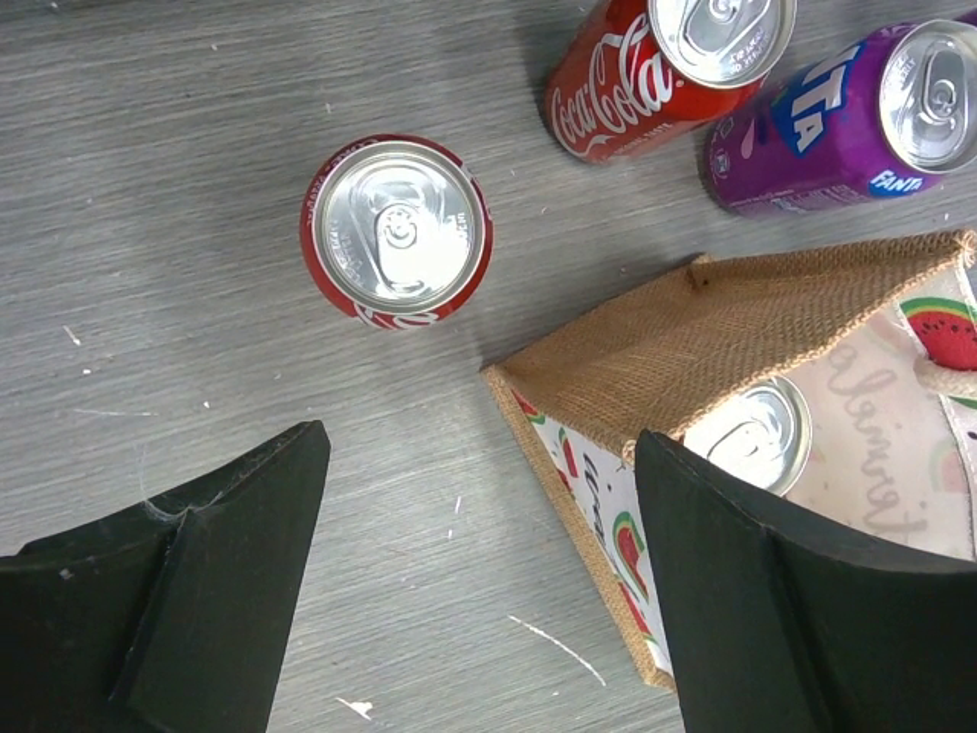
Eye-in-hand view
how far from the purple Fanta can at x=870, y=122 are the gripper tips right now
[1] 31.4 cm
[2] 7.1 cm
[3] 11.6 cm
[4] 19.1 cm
4
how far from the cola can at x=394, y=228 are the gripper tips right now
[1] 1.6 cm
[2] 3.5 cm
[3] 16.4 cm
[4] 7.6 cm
4
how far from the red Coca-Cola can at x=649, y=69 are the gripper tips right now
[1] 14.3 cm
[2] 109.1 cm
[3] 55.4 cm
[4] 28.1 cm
1
